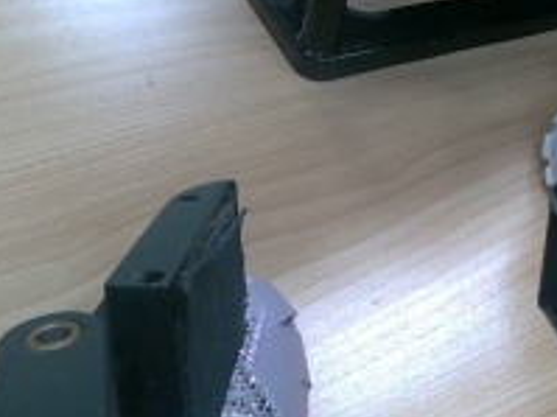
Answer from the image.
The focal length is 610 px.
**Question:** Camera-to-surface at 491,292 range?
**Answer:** 0.232 meters.

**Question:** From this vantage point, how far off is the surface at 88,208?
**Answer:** 0.235 meters.

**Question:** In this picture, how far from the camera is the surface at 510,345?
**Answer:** 0.219 meters.

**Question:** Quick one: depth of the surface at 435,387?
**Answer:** 0.206 meters.

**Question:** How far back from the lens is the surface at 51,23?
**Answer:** 0.293 meters.

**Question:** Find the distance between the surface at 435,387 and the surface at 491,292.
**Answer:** 0.049 meters.

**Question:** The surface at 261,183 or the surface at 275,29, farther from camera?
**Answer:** The surface at 275,29.

